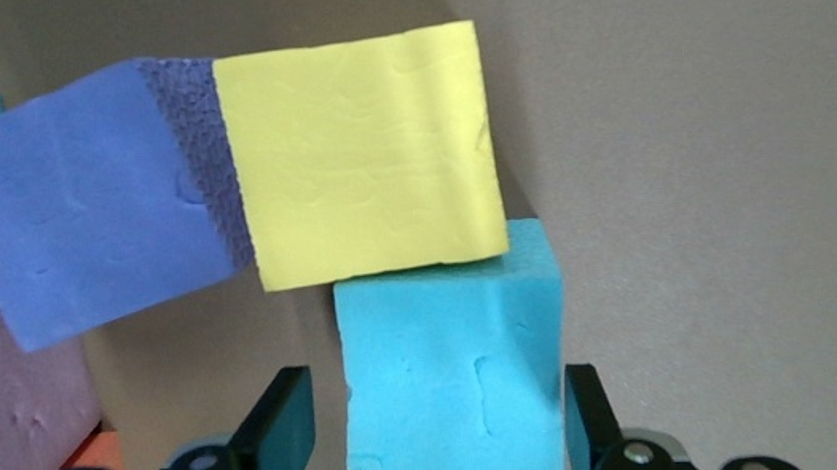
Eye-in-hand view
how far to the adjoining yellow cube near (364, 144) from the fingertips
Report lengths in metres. 0.068 m
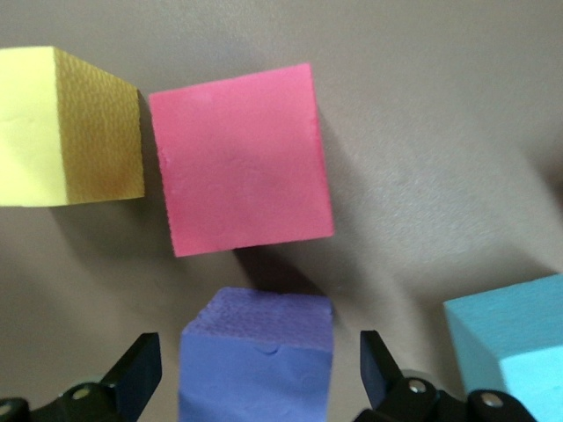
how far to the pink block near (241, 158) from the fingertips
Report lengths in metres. 0.091 m
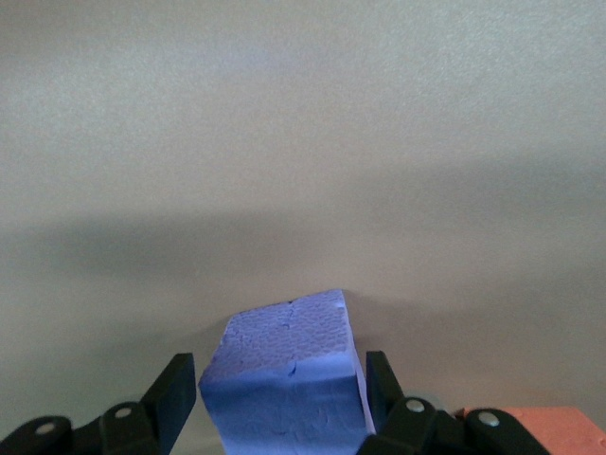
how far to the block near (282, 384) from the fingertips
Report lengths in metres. 0.029 m
